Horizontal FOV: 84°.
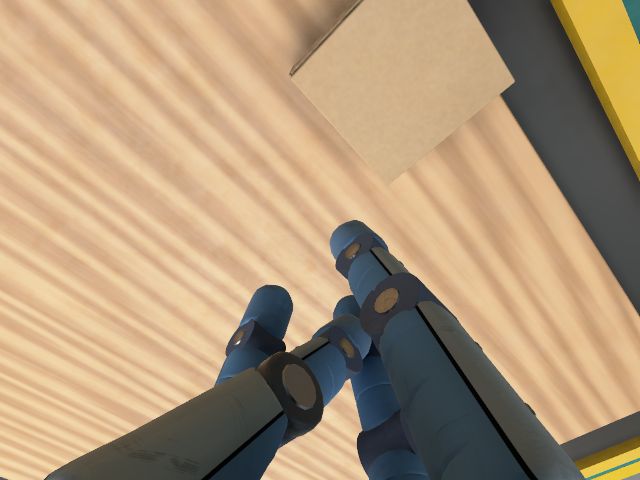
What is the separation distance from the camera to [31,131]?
456 mm

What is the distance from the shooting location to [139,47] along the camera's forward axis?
411mm

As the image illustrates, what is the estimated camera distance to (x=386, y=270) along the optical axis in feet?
0.31

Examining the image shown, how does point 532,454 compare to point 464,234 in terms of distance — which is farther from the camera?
point 464,234

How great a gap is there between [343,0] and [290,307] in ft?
1.26

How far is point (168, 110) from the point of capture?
1.467ft

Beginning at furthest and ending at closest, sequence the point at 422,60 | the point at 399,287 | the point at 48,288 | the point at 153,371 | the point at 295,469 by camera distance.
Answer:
1. the point at 295,469
2. the point at 153,371
3. the point at 48,288
4. the point at 422,60
5. the point at 399,287

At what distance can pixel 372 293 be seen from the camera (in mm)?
90

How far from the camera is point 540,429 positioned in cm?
4.8

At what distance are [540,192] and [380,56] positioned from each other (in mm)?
337

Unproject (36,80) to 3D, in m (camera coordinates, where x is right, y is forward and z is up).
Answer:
(-0.341, 0.426, 0.192)

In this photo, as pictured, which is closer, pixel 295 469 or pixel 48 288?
pixel 48 288

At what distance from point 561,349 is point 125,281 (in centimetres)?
80.4

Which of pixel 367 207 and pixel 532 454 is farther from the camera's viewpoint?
pixel 367 207

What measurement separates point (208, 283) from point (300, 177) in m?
0.24

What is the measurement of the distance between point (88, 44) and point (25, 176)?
0.688 feet

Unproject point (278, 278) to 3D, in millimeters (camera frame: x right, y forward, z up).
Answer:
(-68, 584, -63)

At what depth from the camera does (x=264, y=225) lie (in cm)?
53.3

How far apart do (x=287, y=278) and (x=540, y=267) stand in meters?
0.42

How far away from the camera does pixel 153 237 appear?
540mm

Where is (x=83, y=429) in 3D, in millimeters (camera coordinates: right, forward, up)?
(-520, 781, -417)

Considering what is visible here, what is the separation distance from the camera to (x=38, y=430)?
779mm

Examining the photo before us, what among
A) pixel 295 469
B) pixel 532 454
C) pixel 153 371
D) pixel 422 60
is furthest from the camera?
pixel 295 469
